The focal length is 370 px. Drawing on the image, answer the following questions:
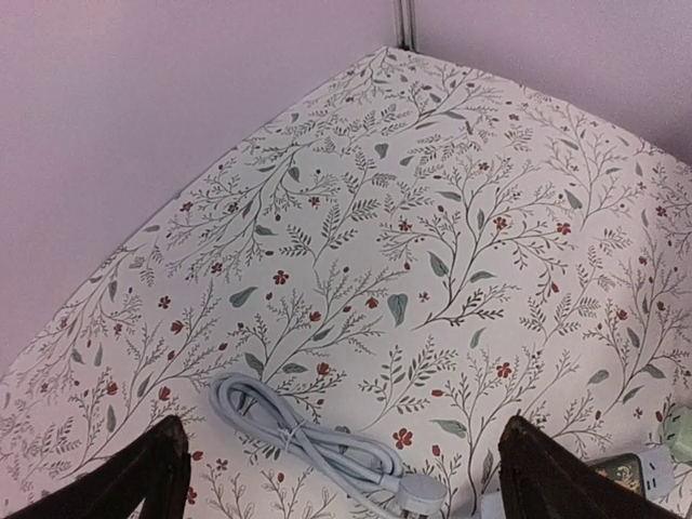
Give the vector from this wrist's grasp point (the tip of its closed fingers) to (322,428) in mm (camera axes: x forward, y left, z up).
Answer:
(179, 16, -86)

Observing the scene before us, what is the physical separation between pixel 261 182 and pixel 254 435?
318mm

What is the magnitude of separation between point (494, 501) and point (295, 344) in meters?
0.220

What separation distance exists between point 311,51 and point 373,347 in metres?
0.474

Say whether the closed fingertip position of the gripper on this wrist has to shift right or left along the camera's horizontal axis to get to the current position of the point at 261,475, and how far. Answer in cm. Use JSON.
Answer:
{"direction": "left", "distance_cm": 7.0}

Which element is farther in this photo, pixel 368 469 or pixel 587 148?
pixel 587 148

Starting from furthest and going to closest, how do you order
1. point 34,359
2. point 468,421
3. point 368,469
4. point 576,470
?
point 34,359 > point 468,421 > point 368,469 > point 576,470

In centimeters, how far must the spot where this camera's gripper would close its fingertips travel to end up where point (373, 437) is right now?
21.1

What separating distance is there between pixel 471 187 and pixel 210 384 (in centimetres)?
35.6

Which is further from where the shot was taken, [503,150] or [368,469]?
[503,150]

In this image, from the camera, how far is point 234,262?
404 millimetres

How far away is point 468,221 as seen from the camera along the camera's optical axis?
1.263 ft

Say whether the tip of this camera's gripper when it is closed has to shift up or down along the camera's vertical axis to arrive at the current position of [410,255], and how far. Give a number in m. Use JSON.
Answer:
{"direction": "up", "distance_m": 0.051}

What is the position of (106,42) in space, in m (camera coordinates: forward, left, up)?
(0.307, 0.264, 0.236)

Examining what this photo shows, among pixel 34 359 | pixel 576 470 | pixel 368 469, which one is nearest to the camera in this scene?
pixel 576 470

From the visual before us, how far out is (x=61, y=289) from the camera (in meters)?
0.402

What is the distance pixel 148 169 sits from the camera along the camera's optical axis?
43.6 cm

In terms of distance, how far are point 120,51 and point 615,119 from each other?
0.741 meters

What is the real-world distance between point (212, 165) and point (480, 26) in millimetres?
529

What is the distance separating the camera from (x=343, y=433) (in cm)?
27.5

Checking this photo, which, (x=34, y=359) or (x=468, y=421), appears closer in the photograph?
(x=468, y=421)

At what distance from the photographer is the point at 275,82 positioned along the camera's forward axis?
1.715 feet

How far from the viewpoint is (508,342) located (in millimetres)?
304

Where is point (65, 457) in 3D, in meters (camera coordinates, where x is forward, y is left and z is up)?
(0.288, 0.311, -0.229)

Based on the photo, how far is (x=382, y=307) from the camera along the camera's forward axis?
34.5 centimetres

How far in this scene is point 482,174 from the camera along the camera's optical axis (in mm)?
420

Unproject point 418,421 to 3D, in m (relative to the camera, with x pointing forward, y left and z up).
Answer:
(0.280, -0.063, -0.138)
